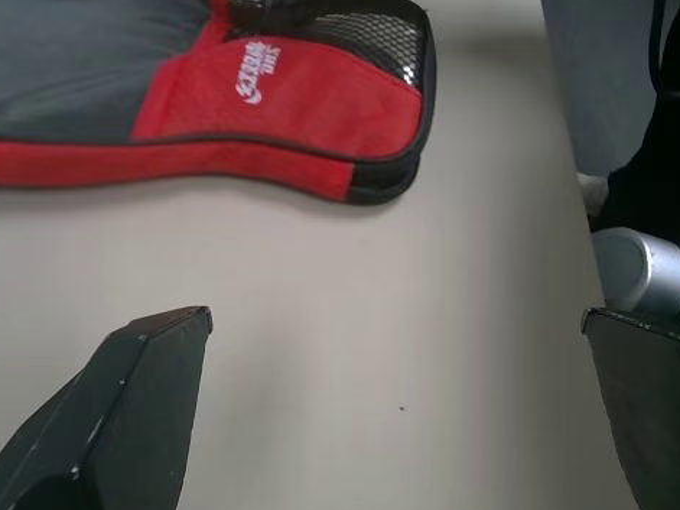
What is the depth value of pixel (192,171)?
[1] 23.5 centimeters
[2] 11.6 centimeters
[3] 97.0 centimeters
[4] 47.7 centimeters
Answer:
1
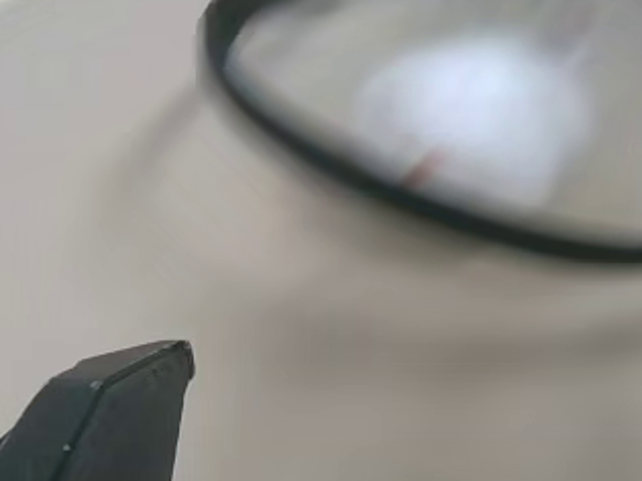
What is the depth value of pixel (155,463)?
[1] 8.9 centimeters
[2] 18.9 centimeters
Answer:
1
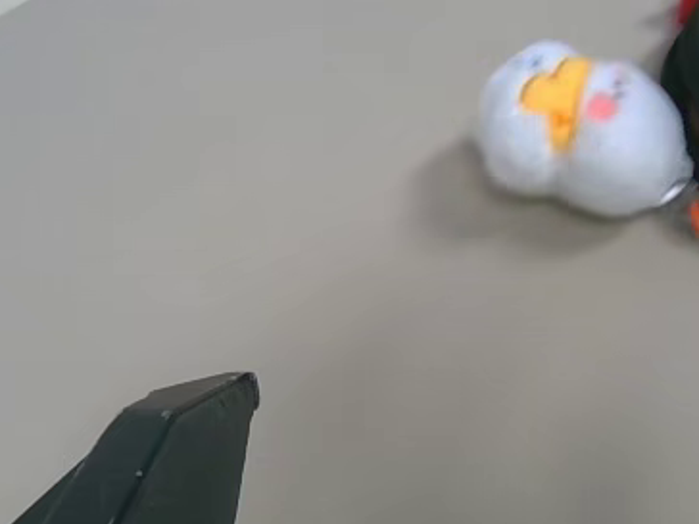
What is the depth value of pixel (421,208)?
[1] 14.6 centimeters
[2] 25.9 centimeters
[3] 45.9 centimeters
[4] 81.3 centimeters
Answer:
2
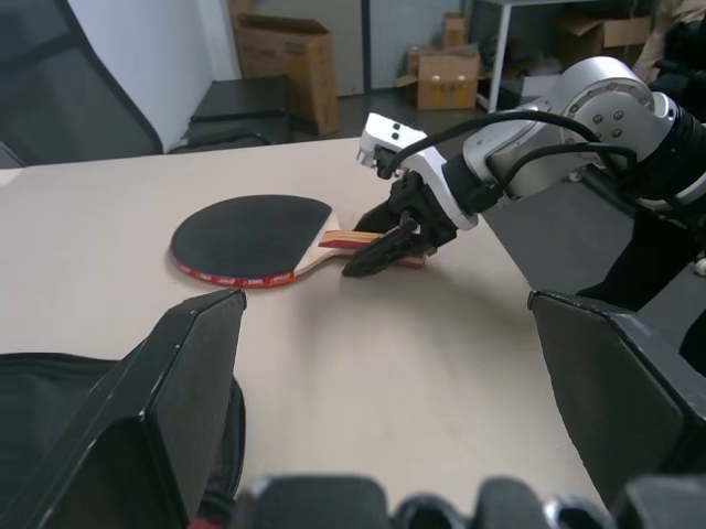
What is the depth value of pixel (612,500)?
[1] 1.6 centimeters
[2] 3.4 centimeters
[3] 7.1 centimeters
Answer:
3
